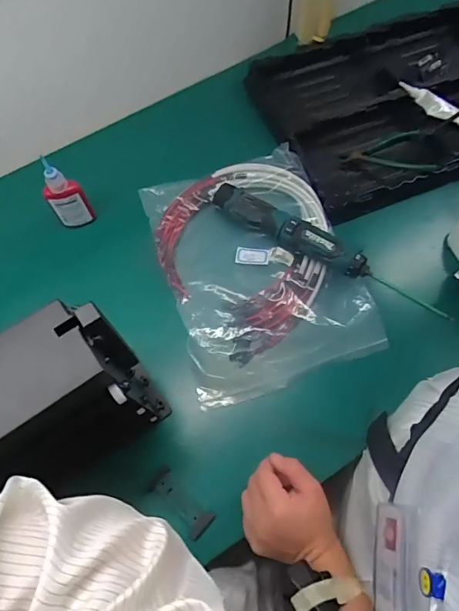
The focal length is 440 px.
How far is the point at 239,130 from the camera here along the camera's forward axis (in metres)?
0.770

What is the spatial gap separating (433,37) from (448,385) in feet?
2.253

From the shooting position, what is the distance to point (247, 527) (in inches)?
20.91

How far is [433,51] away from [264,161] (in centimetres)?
41.0

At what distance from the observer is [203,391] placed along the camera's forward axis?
0.624 meters

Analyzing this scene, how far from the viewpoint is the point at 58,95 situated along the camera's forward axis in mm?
1439

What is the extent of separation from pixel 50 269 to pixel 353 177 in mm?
630

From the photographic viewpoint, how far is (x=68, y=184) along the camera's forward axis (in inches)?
25.44

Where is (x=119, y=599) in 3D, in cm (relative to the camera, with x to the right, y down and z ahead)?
(-6.2, 16.6, 24.9)

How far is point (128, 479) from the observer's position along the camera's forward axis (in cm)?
56.1

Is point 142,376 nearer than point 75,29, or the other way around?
point 142,376

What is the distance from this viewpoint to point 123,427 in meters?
0.575

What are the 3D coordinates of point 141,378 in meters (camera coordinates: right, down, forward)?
(-0.124, 0.104, 0.621)

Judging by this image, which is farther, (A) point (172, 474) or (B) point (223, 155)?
(B) point (223, 155)

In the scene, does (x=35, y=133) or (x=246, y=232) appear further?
(x=35, y=133)

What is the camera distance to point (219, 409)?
61.5 cm

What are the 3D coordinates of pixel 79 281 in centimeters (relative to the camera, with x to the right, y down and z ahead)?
(-32.7, -5.3, 96.2)

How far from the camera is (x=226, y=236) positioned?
73.8cm

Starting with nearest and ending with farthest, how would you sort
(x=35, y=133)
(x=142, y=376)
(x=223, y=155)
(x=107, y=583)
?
(x=107, y=583)
(x=142, y=376)
(x=223, y=155)
(x=35, y=133)

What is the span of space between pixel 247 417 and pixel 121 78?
1.156 metres

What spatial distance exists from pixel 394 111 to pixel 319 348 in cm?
45.3

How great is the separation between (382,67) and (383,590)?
829 mm

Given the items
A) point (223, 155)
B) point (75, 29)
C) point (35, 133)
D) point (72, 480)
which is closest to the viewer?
point (72, 480)
